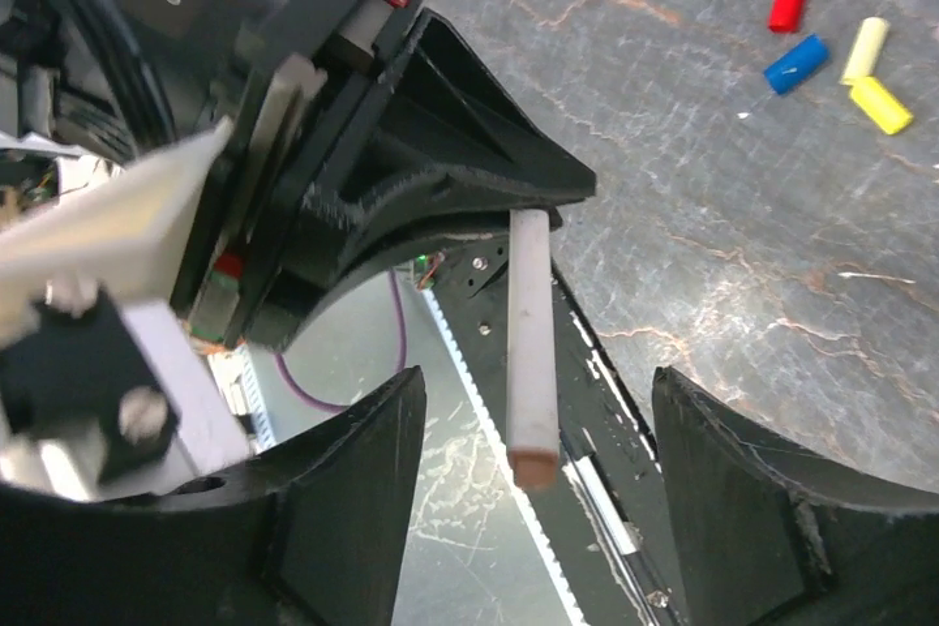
How far should the end effector advance along its axis to be level with the blue-labelled marker near 806,58?
Looks like 21.1 cm.
By how much, and which way, is the blue-labelled marker near 806,58 off to the side of the gripper?
About 14.0 cm to the right.
